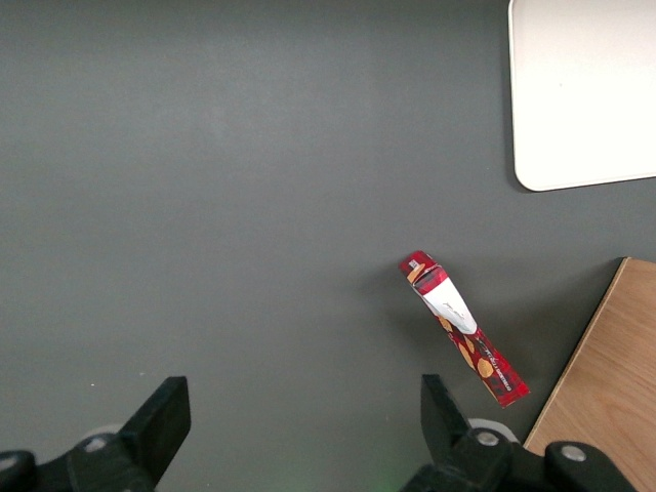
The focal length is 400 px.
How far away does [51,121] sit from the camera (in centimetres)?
52.8

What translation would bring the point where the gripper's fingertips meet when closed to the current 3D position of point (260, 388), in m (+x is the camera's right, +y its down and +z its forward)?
(-0.096, 0.160, 0.449)

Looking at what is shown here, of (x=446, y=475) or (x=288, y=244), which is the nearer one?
(x=446, y=475)

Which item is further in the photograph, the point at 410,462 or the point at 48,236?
the point at 410,462

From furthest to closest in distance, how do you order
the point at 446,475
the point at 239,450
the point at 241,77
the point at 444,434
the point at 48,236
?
1. the point at 239,450
2. the point at 48,236
3. the point at 241,77
4. the point at 444,434
5. the point at 446,475

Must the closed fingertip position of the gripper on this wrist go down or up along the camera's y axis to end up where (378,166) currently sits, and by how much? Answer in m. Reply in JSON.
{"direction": "up", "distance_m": 0.168}

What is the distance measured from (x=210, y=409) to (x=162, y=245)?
26.6 centimetres

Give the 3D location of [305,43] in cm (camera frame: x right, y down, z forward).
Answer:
(-3.2, -26.8, 51.0)

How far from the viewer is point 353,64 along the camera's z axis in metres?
0.515

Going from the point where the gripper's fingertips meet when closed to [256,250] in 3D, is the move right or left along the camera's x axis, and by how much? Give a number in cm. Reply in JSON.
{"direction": "left", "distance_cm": 9.3}

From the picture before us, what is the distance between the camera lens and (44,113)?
1.727 feet

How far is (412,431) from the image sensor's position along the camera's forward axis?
2.064ft

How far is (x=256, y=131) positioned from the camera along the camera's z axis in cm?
53.1

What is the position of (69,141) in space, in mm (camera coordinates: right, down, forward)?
(-354, -148, 534)

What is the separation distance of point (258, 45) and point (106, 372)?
52.4 cm

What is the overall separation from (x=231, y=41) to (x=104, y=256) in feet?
1.131

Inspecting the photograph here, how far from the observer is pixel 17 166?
1.773 ft

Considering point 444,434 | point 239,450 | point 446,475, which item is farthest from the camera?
point 239,450

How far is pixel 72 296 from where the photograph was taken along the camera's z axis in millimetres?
578

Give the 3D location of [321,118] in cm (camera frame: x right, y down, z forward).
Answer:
(-1.3, -17.7, 52.9)

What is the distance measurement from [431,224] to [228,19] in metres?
0.379

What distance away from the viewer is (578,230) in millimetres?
559

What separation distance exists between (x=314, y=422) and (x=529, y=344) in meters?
0.352

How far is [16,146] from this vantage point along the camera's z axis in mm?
535

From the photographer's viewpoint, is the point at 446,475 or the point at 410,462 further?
the point at 410,462

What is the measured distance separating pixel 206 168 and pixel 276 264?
0.536 ft

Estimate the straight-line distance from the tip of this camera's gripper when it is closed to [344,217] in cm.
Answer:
40.7
